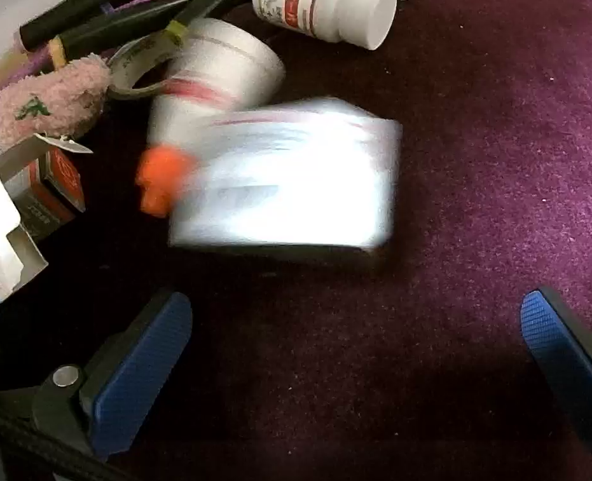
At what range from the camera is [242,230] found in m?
0.097

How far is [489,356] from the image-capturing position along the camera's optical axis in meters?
0.101

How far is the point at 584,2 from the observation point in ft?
0.534

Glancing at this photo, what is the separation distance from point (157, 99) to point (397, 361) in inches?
5.09

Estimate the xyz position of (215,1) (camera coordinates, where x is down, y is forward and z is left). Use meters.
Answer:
(-0.101, 0.145, 0.039)

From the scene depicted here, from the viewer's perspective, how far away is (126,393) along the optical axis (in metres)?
0.079

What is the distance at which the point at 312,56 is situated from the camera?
0.162m

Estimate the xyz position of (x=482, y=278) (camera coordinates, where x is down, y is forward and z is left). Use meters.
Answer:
(0.013, 0.111, -0.057)

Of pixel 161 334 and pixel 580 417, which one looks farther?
pixel 161 334

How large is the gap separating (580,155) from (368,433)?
0.420 feet

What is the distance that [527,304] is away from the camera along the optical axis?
3.87 inches

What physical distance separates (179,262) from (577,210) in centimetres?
14.1

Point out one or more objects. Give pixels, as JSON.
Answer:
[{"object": "orange-capped bottle", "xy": [215, 76]}, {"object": "white box", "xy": [292, 178]}]

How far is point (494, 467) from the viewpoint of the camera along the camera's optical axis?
0.087m

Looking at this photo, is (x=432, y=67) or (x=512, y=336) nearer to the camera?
(x=512, y=336)

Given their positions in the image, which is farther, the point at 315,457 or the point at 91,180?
the point at 91,180

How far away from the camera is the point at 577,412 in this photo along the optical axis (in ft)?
0.219

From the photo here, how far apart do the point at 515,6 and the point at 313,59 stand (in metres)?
0.125
